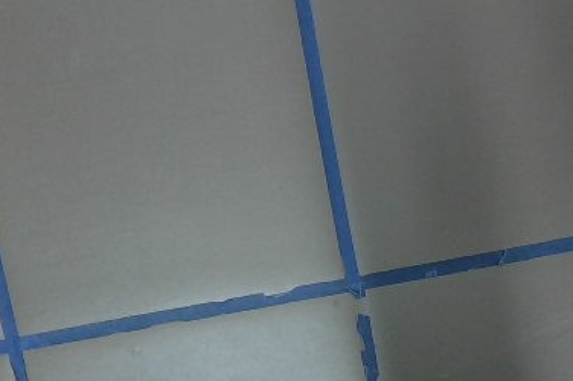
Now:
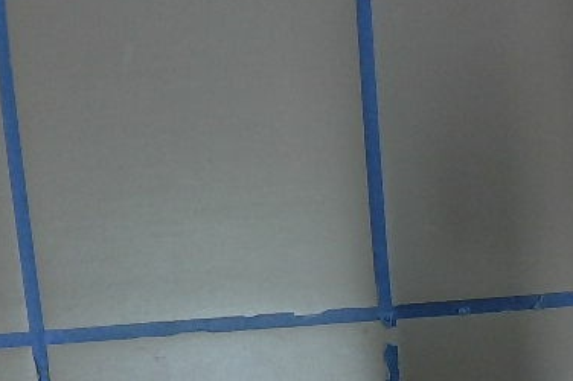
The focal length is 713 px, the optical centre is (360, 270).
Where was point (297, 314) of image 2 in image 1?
[268, 294]
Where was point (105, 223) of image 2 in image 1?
[69, 224]
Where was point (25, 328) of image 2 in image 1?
[0, 336]
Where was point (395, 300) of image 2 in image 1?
[362, 271]
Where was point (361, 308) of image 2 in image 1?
[330, 282]
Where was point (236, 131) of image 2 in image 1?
[189, 121]
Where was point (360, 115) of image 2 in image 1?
[307, 92]
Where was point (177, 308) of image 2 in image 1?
[148, 301]
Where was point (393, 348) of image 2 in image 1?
[365, 318]
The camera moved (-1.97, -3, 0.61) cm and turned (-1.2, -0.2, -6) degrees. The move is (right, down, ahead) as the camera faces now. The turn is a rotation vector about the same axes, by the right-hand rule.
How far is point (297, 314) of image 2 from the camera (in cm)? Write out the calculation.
Match in image 1: (268, 294)
Lens distortion: small
Without the rotation = (268, 294) rotated by (1.2, 0.2, 6) degrees = (269, 269)
Parallax in y = 269 - 314 = -45 px
Pixels from centre = 269 - 270 = -1 px
Depth = (focal length × move down - pixels from centre × move ahead) / parallax = (713 × (-3) - (-1) × 0.61) / (-45) = (-2139 - (-0.61)) / (-45) = -2138.39 / (-45) = 47.5 cm
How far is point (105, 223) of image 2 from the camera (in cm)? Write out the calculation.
Match in image 1: (69, 224)
Lens distortion: small
Without the rotation = (69, 224) rotated by (1.2, 0.2, 6) degrees = (78, 179)
Parallax in y = 179 - 223 = -44 px
Pixels from centre = 179 - 270 = -91 px
Depth = (focal length × move down - pixels from centre × move ahead) / parallax = (713 × (-3) - (-91) × 0.61) / (-44) = (-2139 - (-55.51)) / (-44) = -2083.49 / (-44) = 47.4 cm
